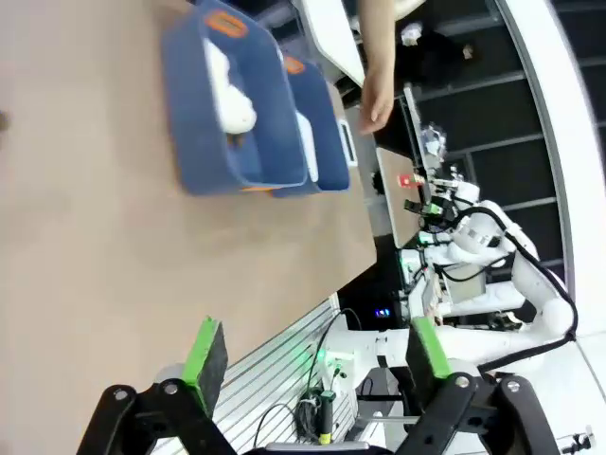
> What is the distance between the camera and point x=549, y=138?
3.62 m.
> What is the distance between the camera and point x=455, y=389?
0.09 m.
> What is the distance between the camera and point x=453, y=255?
1.92 m.
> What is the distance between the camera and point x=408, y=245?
2.17 m.
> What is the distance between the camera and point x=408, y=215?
2.33 m.
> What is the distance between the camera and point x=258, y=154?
0.58 m.
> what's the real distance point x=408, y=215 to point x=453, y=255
0.51 m.
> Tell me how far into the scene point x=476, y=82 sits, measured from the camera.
4.18 m.
